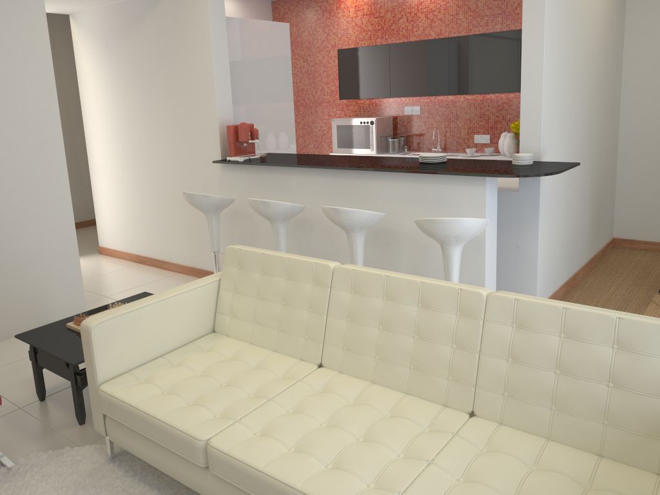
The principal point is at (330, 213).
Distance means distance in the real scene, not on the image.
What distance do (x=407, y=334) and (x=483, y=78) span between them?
4628 mm

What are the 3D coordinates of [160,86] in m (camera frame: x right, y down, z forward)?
(-1.67, -1.25, 5.60)

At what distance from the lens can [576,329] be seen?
2.09m

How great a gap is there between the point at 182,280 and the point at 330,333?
10.8 feet

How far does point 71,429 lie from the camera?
3.14m

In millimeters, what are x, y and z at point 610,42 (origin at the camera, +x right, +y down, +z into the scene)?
(2629, -1611, 5356)

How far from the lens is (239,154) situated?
5108mm

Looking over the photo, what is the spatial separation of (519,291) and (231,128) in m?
2.75

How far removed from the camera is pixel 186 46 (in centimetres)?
526

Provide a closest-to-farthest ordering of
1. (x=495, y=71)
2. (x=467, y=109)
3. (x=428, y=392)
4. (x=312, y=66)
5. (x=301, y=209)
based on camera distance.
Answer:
(x=428, y=392) < (x=301, y=209) < (x=495, y=71) < (x=467, y=109) < (x=312, y=66)

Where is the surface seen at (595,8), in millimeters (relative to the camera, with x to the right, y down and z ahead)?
(2270, -1751, 4871)

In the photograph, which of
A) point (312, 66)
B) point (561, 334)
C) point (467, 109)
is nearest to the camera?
point (561, 334)

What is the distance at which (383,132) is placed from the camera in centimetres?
742

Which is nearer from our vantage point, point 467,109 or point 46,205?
point 46,205

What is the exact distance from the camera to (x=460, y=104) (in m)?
7.02

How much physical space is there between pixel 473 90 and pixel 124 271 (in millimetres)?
4359

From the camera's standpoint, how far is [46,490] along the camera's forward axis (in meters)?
2.63

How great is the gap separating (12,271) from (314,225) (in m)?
2.37

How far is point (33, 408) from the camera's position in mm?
3383

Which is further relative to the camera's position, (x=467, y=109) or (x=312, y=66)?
(x=312, y=66)

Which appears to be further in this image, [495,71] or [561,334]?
[495,71]

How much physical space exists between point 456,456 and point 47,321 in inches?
150

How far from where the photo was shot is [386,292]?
2.60m
